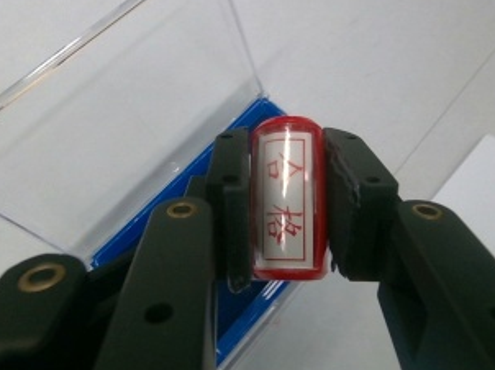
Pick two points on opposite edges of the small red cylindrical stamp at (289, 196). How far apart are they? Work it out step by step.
Real size ≈ 4.7 cm
Edge pixels: (289, 117), (289, 279)
Size in the image = 279 − 117 = 162 px
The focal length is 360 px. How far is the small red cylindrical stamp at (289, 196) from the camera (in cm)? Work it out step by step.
Depth = focal length × real size ÷ size in the image = 360 × 4.7 ÷ 162 = 10.4 cm
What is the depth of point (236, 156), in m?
0.10
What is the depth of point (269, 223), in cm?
10.1
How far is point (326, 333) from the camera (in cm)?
18.4
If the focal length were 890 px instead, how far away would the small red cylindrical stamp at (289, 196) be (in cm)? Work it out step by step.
Depth = focal length × real size ÷ size in the image = 890 × 4.7 ÷ 162 = 25.8 cm
